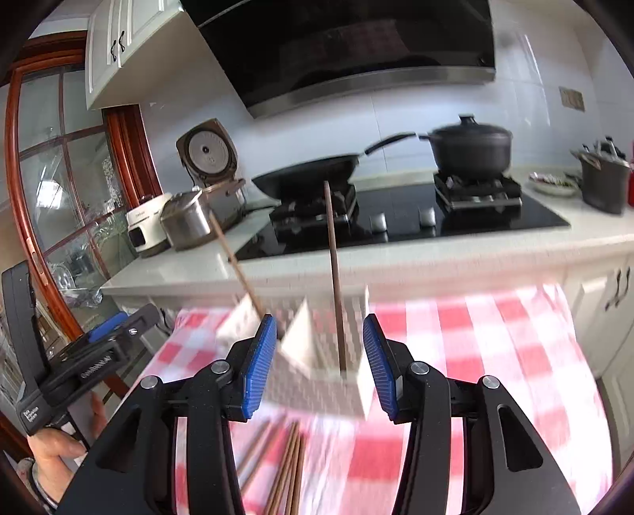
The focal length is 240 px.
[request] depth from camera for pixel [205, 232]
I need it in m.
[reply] 0.753 metres
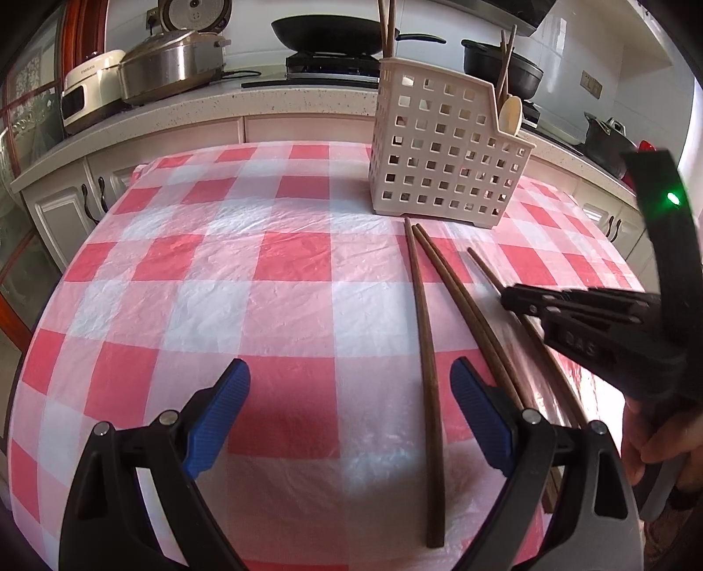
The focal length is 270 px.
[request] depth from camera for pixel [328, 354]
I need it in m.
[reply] 0.152 metres
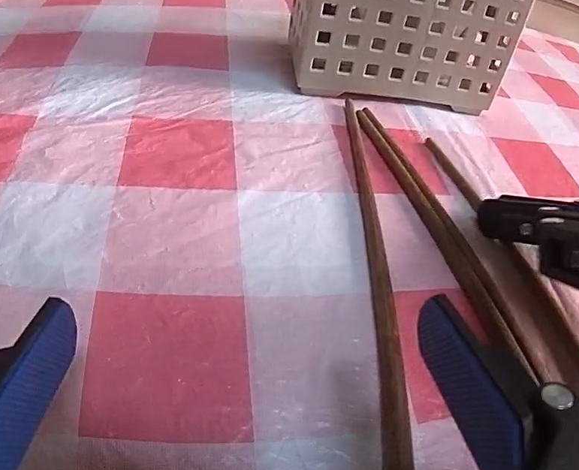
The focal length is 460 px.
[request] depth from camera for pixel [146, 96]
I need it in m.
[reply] 0.254 metres
